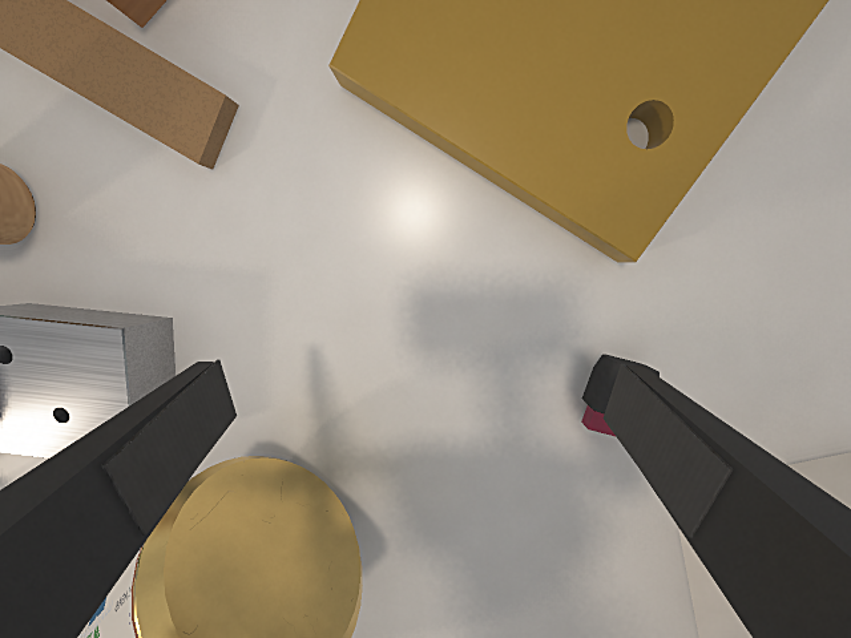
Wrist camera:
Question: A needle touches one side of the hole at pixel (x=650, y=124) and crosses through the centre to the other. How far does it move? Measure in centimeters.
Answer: 1.4

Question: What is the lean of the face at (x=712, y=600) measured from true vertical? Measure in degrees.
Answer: 0

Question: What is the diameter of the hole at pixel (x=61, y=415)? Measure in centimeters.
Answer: 0.7

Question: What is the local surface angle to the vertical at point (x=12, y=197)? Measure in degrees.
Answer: 0

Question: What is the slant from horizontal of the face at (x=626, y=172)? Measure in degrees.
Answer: 0

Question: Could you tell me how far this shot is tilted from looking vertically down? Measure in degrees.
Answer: 11

